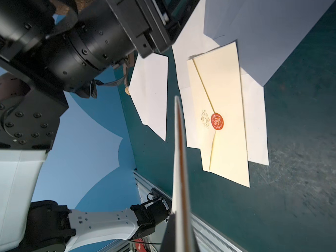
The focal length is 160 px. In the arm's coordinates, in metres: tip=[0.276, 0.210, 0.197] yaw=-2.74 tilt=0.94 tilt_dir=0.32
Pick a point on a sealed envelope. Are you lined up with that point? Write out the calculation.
Sealed envelope: at (220, 96)
Going straight down, the gripper lands at: (304, 138)
Gap right in the picture ≈ -0.129 m
Gap up in the picture ≈ 0.026 m
Picture right, in the arm's axes = (cos(yaw), sin(yaw)) = (cos(-2.74), sin(-2.74)) = (-0.920, -0.391)
Picture up, in the arm's axes = (-sin(yaw), cos(yaw)) = (0.391, -0.920)
Move = gap right * picture right + gap up * picture up = -0.129 * (-0.920, -0.391) + 0.026 * (0.391, -0.920) = (0.129, 0.027) m
Goal = tip + move = (0.276, 0.210) + (0.129, 0.027) = (0.405, 0.237) m
Length of the move = sqrt(0.129^2 + 0.027^2) = 0.132 m
Lined up (within 0.02 m)? 0.132 >= 0.02, so no
